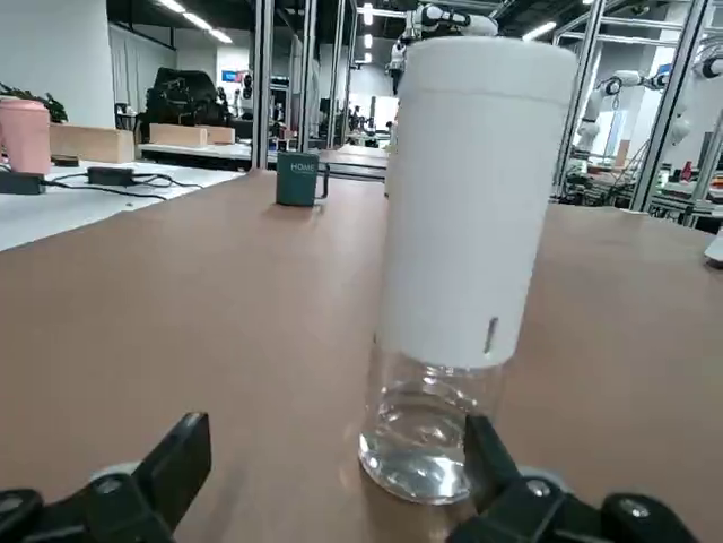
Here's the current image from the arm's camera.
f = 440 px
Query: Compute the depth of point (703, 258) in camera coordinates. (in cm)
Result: Approx. 75.4cm.
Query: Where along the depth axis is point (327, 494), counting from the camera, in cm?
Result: Approx. 19.3cm.
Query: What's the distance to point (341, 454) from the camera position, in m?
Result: Approx. 0.218m.
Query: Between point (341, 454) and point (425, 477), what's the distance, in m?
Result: Approx. 0.047m.
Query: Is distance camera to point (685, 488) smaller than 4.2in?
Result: No.
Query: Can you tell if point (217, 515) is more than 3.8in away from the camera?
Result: Yes.
